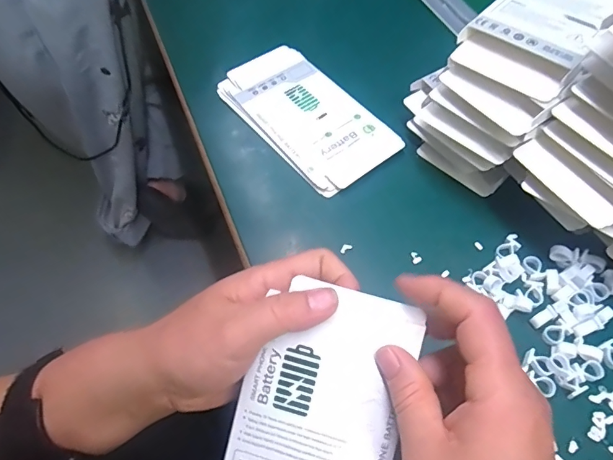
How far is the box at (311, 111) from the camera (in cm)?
41.8
